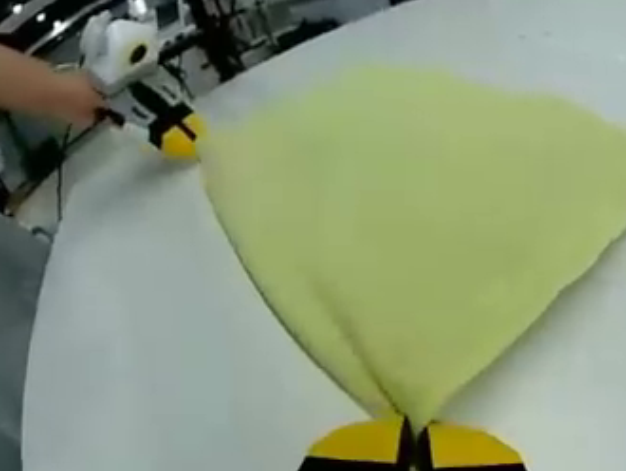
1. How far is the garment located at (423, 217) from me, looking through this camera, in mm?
I'd estimate 188 millimeters.
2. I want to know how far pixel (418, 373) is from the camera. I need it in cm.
12.7 centimeters.
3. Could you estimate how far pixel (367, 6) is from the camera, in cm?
About 206.7 centimeters.
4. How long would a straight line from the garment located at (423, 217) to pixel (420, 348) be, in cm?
Around 7.4 centimeters.
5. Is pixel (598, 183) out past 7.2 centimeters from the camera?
yes
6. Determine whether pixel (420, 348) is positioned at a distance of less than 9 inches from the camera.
yes
